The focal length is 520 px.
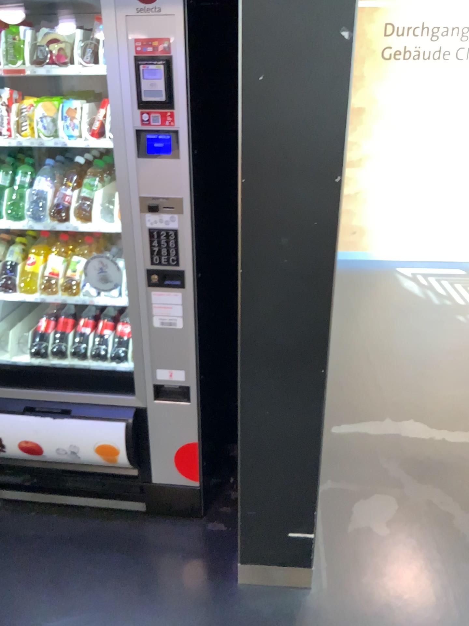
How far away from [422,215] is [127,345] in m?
3.60

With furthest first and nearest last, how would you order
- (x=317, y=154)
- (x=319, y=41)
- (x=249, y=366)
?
1. (x=249, y=366)
2. (x=317, y=154)
3. (x=319, y=41)

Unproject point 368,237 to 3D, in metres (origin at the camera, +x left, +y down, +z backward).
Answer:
(-1.25, -0.64, -4.85)

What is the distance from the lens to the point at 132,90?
4.70 ft

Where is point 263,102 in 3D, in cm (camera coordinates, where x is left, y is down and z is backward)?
(-7, -45, -116)

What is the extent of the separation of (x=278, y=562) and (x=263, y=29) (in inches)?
61.4

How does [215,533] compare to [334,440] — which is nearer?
[215,533]

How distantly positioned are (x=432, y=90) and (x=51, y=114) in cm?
361

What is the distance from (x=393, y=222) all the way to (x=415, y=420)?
8.53ft

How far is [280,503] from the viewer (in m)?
1.63

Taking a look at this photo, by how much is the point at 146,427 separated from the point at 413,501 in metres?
1.12

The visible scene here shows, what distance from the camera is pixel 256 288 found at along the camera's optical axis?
1.34m

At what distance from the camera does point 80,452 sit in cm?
191

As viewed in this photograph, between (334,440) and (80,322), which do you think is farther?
(334,440)

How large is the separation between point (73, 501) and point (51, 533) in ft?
0.46

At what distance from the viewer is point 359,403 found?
108 inches

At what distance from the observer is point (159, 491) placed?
6.62 ft

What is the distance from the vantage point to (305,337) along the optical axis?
1.40m

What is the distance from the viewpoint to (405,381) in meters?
2.93

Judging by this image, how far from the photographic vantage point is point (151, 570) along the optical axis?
1.81 metres

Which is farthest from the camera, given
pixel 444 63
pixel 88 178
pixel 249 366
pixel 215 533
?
pixel 444 63

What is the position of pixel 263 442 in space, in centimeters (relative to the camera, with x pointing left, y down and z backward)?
(-9, 40, -154)

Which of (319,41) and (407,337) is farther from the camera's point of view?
(407,337)
